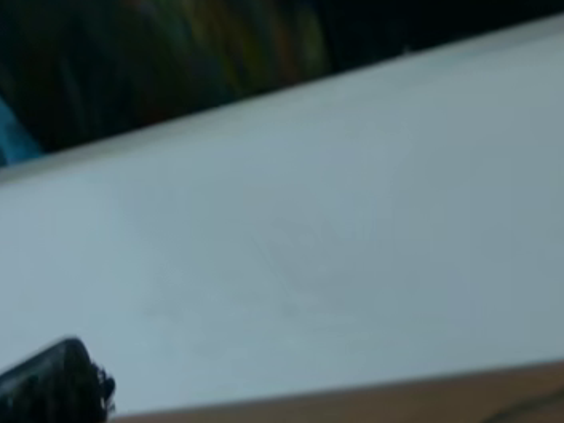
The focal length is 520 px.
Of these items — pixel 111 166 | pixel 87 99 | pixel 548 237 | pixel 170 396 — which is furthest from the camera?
pixel 87 99

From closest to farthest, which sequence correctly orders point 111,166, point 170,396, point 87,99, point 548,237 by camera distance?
1. point 548,237
2. point 111,166
3. point 170,396
4. point 87,99

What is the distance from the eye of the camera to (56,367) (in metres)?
0.087

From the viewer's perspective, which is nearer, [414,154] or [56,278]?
[414,154]

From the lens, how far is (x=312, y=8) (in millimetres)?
672

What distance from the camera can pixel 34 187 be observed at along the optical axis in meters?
0.735

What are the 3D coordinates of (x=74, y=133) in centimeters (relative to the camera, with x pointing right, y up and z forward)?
(-31.6, 12.1, 83.0)

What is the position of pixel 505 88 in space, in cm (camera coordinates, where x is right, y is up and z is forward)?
(24.2, 13.3, 53.2)

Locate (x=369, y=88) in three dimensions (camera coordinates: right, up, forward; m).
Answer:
(0.100, 0.140, 0.576)

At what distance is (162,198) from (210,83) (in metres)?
0.185

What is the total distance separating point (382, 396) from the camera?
2.024ft

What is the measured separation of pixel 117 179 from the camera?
0.691 m

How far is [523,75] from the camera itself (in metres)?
0.524

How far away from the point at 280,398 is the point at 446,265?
279mm

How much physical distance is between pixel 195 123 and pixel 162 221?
0.135 metres

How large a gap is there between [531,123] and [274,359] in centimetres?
42.9

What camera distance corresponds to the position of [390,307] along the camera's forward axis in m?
0.624

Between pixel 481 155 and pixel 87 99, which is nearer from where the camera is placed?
pixel 481 155

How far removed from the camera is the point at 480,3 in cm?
57.6

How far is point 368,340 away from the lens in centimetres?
64.3

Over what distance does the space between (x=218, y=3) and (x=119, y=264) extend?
0.379 m

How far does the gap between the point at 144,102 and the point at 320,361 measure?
1.469 feet

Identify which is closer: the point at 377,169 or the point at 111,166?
the point at 377,169
